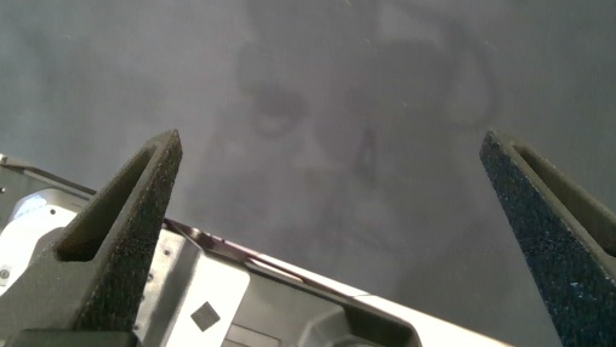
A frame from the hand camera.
[INFO] depth reading for the spot at (557, 232) (inches): 3.5
[INFO] the spot at (255, 229) vs the spot at (348, 313) farther: spot at (348, 313)
[INFO] depth to the spot at (7, 29) (inches): 9.8
[INFO] estimated depth of the spot at (472, 52) (inches): 9.3
[INFO] the spot at (263, 239) observed depth (inches): 13.1
[INFO] the spot at (312, 0) depth (inches): 8.9
[INFO] dist the spot at (472, 52) to the spot at (255, 229) (inches): 8.1
